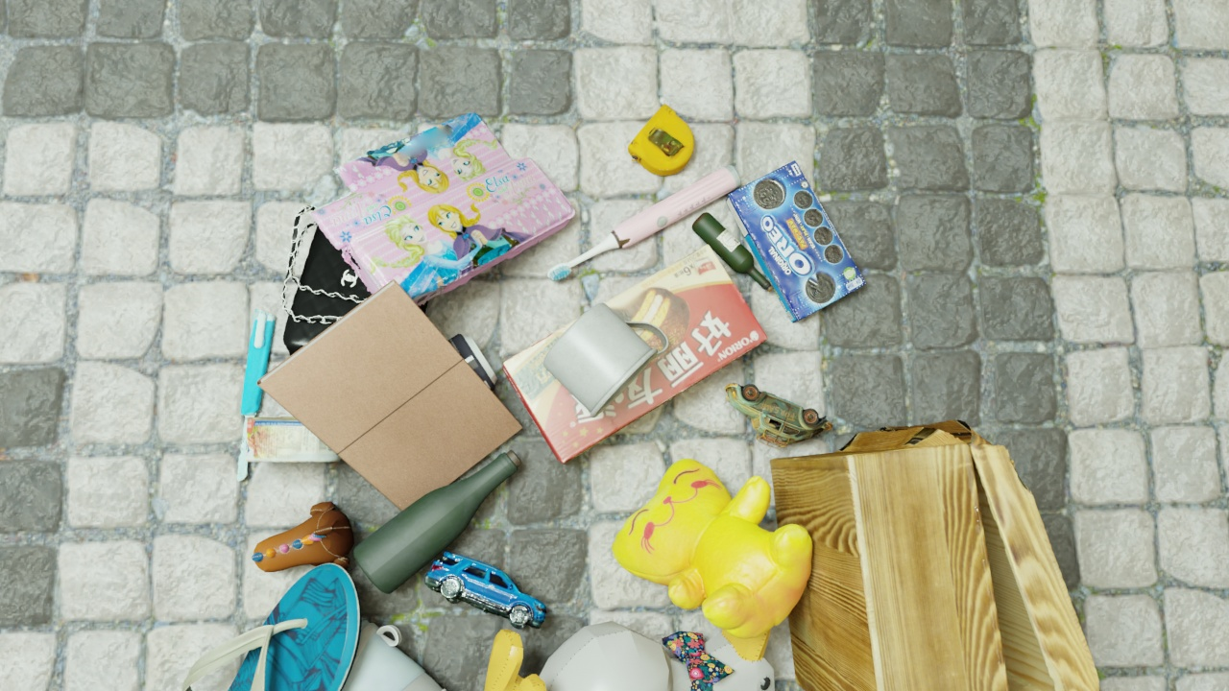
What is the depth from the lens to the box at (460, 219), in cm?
83.7
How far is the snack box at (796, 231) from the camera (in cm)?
91.0
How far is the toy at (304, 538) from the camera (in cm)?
80.4
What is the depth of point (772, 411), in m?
0.850
